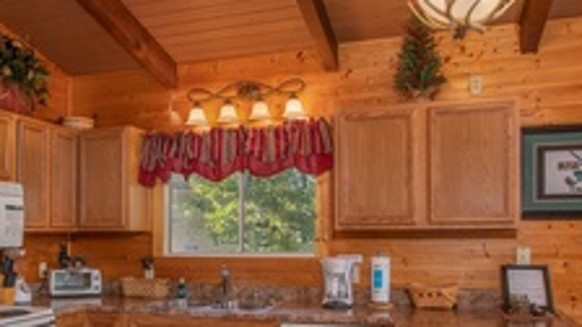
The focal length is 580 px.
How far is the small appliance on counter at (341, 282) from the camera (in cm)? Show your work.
Edge pixels: (341, 255), (341, 309)
Real size ≈ 34.7 cm
Apparent size = 309 − 255 = 54 px
Depth = focal length × real size / apparent size = 580 × 34.7 / 54 = 372.7 cm
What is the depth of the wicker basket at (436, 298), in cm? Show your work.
Edge pixels: (409, 297), (457, 298)
Real size ≈ 29.6 cm
Apparent size = √((457 − 409)² + (298 − 297)²) = 48 px
Depth = focal length × real size / apparent size = 580 × 29.6 / 48 = 357.7 cm
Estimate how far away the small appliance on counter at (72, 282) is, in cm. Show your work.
Edge pixels: (48, 283), (102, 282)
Real size ≈ 39.1 cm
Apparent size = √((102 − 48)² + (283 − 282)²) = 54 px
Depth = focal length × real size / apparent size = 580 × 39.1 / 54 = 420.0 cm
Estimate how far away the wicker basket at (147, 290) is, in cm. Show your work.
Edge pixels: (120, 288), (169, 289)
Real size ≈ 36.0 cm
Apparent size = √((169 − 120)² + (289 − 288)²) = 49 px
Depth = focal length × real size / apparent size = 580 × 36.0 / 49 = 426.1 cm
